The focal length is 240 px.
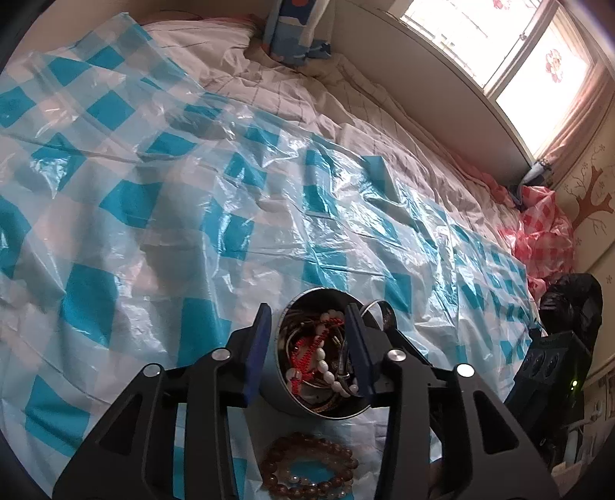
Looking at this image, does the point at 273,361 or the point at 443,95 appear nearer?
the point at 273,361

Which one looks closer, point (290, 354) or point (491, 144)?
point (290, 354)

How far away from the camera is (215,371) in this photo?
6.6cm

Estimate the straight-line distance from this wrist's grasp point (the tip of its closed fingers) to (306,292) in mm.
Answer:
33

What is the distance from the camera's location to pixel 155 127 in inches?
9.63

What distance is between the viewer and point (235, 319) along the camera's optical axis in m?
0.172

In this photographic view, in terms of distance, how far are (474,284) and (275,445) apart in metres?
0.420

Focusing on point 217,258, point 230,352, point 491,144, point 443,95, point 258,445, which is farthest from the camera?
point 491,144

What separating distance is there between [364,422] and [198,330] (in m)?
0.162

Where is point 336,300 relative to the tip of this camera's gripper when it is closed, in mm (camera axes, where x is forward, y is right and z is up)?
(55, 25, -5)

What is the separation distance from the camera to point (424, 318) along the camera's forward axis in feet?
0.926

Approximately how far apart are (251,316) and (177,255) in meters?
0.077

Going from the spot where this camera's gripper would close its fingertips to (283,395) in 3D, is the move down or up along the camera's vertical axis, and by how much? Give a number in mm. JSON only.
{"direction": "down", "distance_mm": 55}

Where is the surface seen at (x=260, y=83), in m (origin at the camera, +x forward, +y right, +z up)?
(0.467, -0.111, 0.407)

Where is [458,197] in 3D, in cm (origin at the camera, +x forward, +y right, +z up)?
(67.6, 52.3, 18.0)

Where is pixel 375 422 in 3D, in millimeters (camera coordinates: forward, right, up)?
(169, 64, -158)

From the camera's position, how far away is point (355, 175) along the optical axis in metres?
0.419

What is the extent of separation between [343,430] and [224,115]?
17.13 inches

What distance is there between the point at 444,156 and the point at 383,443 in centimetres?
111.7

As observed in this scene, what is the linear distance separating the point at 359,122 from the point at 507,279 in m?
0.649

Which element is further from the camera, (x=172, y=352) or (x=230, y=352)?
(x=172, y=352)

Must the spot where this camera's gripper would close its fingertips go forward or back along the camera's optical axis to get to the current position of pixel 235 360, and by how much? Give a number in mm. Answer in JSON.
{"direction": "back", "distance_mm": 58}

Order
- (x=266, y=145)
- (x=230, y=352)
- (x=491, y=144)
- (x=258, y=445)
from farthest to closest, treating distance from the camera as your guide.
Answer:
1. (x=491, y=144)
2. (x=266, y=145)
3. (x=258, y=445)
4. (x=230, y=352)

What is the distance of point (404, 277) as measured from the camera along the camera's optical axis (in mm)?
307

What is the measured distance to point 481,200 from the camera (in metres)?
0.845

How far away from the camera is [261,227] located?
0.787 ft

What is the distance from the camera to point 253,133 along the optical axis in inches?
13.41
